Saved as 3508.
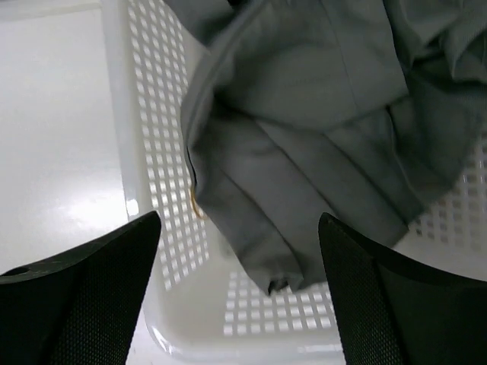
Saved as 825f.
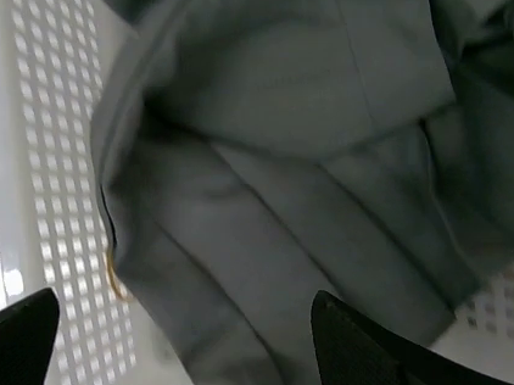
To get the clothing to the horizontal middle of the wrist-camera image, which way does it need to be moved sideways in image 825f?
left

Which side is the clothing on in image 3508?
right

